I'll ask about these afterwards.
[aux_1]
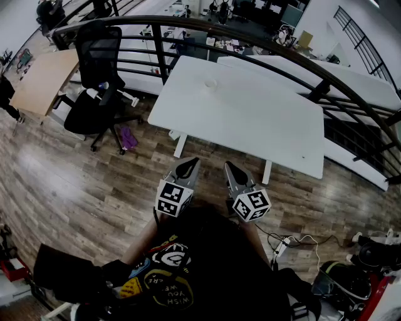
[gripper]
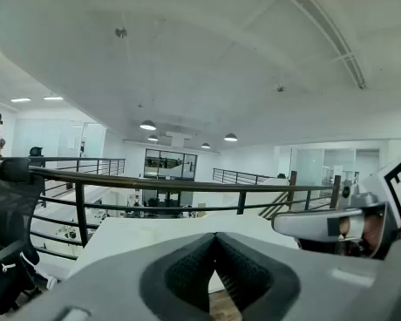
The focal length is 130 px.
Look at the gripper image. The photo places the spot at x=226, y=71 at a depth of 9.8 feet.
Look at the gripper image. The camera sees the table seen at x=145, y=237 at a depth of 1.9 feet.
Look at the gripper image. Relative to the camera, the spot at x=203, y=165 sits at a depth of 24.5 feet.
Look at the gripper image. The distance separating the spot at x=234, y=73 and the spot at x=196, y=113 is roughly 8.1 feet.
